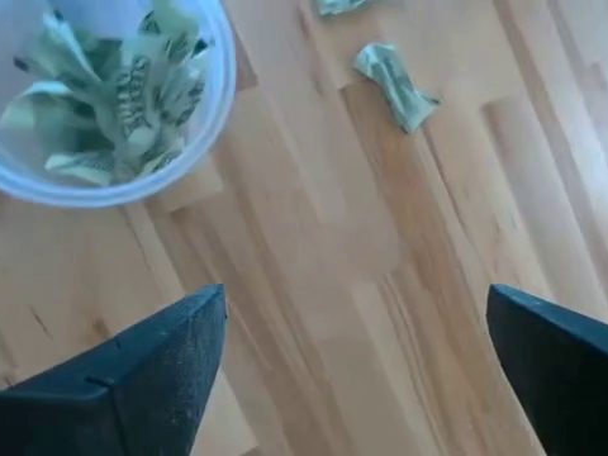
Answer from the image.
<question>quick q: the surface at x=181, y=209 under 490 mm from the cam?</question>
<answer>yes</answer>
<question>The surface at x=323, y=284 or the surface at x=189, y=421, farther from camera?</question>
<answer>the surface at x=323, y=284</answer>
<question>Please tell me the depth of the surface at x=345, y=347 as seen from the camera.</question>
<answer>about 252 mm</answer>
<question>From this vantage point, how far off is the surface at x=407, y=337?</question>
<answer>about 261 mm</answer>
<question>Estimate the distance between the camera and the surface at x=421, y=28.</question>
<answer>about 268 mm</answer>
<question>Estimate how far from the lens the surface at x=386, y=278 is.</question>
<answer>about 259 mm</answer>
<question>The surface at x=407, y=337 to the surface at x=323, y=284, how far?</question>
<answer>about 66 mm</answer>
